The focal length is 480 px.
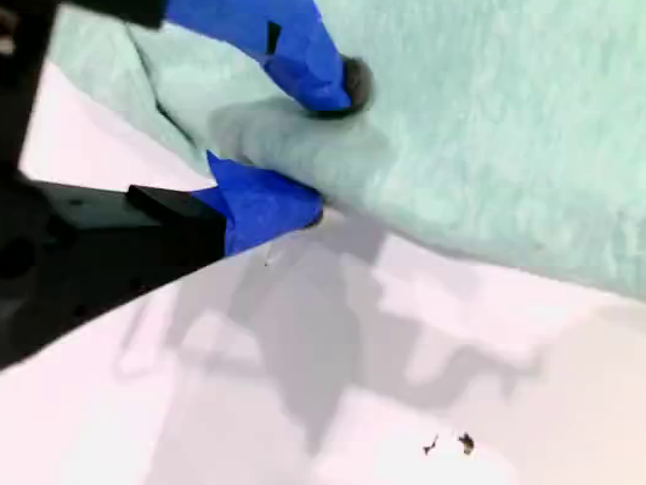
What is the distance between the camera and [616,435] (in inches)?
1.95

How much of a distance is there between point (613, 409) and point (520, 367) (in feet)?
0.033

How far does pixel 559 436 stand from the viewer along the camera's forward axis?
0.173 feet

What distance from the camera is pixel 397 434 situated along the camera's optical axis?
0.064 m

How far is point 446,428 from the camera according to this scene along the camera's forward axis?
0.060 m

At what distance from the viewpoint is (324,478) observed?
0.227 ft

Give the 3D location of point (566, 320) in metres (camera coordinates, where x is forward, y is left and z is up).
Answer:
(0.053, -0.028, -0.009)

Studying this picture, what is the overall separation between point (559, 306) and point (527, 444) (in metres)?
0.016

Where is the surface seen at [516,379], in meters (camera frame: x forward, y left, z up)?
(0.056, -0.023, -0.016)

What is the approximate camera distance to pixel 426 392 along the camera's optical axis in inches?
2.45

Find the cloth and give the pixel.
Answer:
(527,95)

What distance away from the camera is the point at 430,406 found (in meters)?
0.062

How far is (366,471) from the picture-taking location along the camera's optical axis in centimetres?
6.6
